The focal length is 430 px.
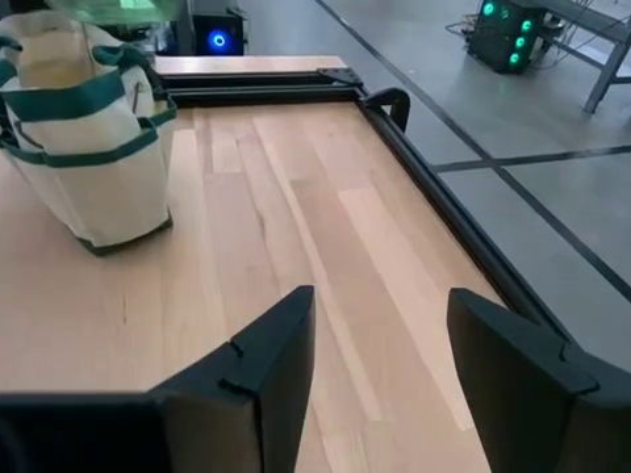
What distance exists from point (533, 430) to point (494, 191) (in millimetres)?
2151

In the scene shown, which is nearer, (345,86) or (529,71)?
(345,86)

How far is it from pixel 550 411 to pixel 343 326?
28.8cm

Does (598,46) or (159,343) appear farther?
(598,46)

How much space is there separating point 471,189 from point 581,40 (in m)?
2.330

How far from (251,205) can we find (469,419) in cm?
28.7

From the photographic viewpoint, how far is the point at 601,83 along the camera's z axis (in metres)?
2.755

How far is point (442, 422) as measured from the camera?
0.288 m

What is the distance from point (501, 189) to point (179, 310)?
6.535 ft

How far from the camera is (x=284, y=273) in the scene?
0.384 metres

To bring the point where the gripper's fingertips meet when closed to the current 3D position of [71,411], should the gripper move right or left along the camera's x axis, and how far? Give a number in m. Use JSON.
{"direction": "left", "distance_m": 0.039}

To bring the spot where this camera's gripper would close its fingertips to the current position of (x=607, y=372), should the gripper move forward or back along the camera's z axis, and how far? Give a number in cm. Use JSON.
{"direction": "back", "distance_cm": 4.7}

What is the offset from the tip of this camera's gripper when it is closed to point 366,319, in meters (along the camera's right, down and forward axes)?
(0.024, 0.051, 0.243)

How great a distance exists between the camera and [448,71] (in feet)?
10.425

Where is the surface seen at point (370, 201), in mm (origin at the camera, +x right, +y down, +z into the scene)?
(62, -39, 473)

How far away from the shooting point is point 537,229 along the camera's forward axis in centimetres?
181.7

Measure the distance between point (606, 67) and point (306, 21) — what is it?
239.5cm

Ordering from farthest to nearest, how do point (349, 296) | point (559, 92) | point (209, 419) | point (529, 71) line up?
point (529, 71), point (559, 92), point (349, 296), point (209, 419)

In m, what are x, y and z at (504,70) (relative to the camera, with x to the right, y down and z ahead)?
(1.508, -1.328, 3.276)

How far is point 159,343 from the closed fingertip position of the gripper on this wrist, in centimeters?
26.1

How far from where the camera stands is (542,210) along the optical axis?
192.8cm

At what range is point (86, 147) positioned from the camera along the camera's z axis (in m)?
0.307

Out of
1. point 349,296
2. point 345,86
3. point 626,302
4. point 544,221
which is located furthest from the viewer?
point 544,221

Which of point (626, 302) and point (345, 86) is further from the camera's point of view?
point (626, 302)

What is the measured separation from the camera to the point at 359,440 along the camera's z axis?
0.277 m

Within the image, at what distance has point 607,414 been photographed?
1.94 inches

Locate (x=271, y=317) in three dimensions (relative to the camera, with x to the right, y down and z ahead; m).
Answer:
(-0.009, 0.016, 0.087)
